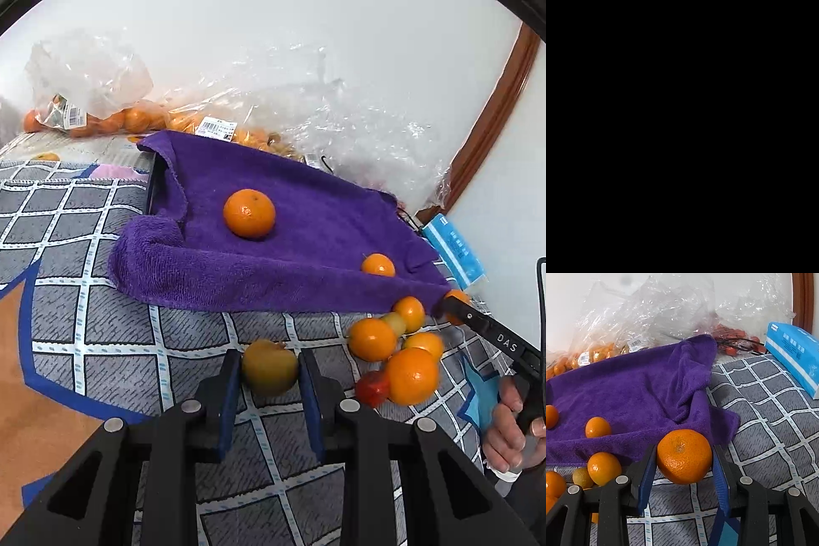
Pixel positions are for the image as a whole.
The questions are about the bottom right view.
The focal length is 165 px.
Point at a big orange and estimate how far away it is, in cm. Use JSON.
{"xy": [684, 456], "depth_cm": 10.0}
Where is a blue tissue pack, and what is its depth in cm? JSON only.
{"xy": [808, 363], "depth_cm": 17.2}
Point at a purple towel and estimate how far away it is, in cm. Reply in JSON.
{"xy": [632, 396], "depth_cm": 23.5}
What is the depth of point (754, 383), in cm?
22.3
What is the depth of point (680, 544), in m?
0.092
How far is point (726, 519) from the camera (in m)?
0.103
